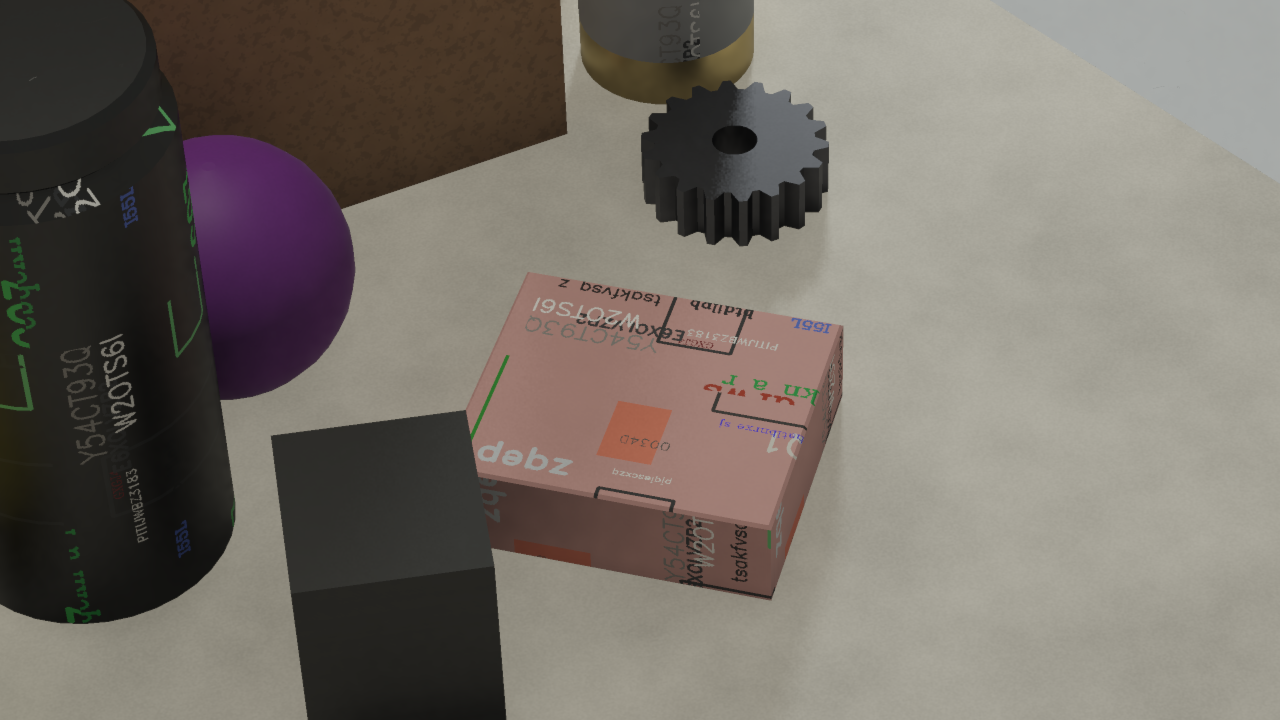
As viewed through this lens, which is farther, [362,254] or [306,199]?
[362,254]

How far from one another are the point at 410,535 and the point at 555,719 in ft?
0.21

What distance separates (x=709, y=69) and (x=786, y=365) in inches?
5.54

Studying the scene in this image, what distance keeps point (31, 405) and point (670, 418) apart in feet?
0.53

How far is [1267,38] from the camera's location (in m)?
2.07

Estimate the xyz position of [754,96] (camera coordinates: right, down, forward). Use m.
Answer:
(0.032, -0.073, 1.012)

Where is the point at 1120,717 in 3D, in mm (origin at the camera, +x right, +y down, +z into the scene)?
(113, 84, 866)

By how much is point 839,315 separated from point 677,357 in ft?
0.22

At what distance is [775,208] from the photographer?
98.5 centimetres

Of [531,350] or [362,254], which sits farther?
[362,254]

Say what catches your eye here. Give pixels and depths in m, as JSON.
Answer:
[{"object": "box", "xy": [652, 432], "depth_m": 0.902}, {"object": "block", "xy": [391, 571], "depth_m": 0.832}]

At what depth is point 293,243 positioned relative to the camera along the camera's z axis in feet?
3.00

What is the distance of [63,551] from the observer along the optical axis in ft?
2.86

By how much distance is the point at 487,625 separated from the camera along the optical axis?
845mm

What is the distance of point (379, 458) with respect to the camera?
0.86 metres

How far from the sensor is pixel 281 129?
3.212ft

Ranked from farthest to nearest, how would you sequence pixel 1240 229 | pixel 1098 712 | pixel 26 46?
pixel 1240 229 → pixel 1098 712 → pixel 26 46

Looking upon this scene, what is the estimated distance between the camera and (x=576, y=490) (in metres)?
0.89
